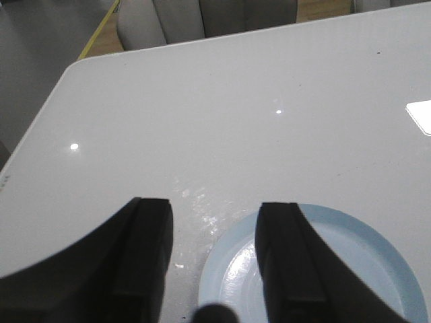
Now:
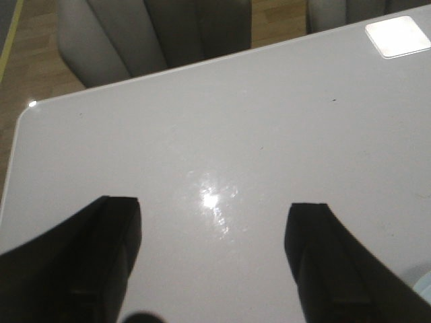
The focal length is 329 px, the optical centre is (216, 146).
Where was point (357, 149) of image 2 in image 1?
[403, 87]
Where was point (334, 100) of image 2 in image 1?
[377, 54]
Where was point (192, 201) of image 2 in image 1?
[223, 121]
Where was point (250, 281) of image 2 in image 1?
[278, 182]
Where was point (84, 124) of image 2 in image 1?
[127, 70]
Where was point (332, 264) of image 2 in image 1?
on the gripper
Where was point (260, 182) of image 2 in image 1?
[295, 109]
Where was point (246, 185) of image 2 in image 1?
[281, 111]
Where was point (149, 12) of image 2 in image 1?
[200, 11]
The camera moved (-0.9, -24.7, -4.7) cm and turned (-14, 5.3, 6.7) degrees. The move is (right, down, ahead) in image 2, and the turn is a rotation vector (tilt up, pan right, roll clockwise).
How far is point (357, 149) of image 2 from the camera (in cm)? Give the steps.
Match in image 1: (403, 87)
Lens distortion: small
With the camera's turn undone = (403, 87) rotated by (14, -5.3, -6.7) degrees = (365, -18)
Shift in y = -18 - 149 = -167 px
Pixels from centre = -18 - 146 = -164 px
Depth = (focal length × move down - pixels from centre × move ahead) / shift = (329 × (-24.7) - (-164) × (-4.7)) / (-167) = (-8126.3 - 770.8) / (-167) = -8897.1 / (-167) = 53.3 cm
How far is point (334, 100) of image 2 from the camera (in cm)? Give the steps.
Match in image 1: (377, 54)
Lens distortion: small
With the camera's turn undone = (377, 54) rotated by (14, -5.3, -6.7) degrees = (339, -54)
Shift in y = -54 - 100 = -154 px
Pixels from centre = -54 - 146 = -200 px
Depth = (focal length × move down - pixels from centre × move ahead) / shift = (329 × (-24.7) - (-200) × (-4.7)) / (-154) = (-8126.3 - 940) / (-154) = -9066.3 / (-154) = 58.9 cm
